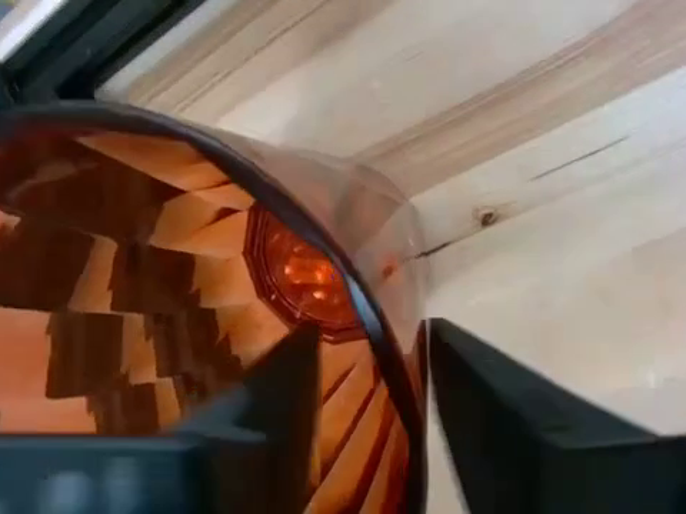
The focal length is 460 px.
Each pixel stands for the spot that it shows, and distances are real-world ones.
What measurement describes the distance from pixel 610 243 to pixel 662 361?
0.04 meters

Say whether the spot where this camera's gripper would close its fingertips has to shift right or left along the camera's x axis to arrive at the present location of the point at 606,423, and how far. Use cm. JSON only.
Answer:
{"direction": "right", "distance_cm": 2.6}

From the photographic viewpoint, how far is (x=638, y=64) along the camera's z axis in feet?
0.46

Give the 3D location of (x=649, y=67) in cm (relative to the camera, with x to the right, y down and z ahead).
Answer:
(9.3, -5.8, 14.1)

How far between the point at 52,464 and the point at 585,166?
162 millimetres

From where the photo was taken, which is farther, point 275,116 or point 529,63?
point 275,116

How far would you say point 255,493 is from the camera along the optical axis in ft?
0.15

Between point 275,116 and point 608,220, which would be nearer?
point 608,220

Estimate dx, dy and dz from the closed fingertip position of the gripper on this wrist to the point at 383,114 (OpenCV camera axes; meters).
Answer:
(0.006, -0.071, 0.058)

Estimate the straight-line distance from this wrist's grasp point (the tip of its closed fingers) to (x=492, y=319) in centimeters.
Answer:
7.8

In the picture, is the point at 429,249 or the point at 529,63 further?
the point at 429,249

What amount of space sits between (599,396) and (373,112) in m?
0.13

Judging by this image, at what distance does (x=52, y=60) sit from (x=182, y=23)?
0.187ft

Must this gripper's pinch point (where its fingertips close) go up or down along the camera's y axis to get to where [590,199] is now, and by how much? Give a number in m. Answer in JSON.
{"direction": "up", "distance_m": 0.039}

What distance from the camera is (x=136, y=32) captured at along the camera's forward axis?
179 mm

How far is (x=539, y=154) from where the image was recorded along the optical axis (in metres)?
0.15

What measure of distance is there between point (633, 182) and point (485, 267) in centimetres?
5.4

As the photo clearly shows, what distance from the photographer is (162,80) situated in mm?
190

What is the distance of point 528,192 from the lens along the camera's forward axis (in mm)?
159

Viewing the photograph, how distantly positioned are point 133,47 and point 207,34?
1.28 inches

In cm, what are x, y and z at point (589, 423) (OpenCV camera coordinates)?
(3.3, 2.2, 6.1)

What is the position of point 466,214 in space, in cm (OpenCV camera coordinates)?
(4.4, -1.5, 16.6)

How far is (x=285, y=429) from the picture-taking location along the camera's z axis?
6.2 centimetres

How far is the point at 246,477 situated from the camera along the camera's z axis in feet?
0.14

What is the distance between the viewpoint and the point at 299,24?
169 millimetres
